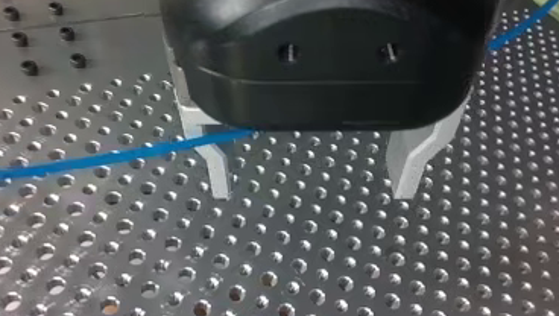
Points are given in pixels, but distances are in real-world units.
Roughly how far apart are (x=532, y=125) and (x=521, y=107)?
22mm

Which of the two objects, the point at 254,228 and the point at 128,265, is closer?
the point at 128,265

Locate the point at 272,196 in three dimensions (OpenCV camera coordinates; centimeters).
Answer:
(-0.4, 2.5, 29.3)

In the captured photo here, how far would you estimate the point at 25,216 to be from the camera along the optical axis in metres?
0.244

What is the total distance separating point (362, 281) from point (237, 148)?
0.116m

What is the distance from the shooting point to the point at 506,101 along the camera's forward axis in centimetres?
41.2

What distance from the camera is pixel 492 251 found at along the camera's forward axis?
304mm

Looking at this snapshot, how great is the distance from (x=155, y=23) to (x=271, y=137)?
0.138 m

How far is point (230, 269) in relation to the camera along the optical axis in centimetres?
25.2

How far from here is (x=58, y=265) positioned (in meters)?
0.233

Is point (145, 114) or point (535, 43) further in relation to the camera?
point (535, 43)

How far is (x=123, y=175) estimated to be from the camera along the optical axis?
10.78 inches

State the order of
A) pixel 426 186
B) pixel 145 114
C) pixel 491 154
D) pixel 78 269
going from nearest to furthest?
pixel 78 269
pixel 145 114
pixel 426 186
pixel 491 154

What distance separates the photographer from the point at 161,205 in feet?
0.875

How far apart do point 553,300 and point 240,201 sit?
0.207m

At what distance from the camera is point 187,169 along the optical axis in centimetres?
28.7

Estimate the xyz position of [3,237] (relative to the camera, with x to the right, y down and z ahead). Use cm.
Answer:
(-14.1, 4.1, 23.5)

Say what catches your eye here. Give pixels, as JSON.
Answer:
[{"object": "cable", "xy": [102, 158]}]
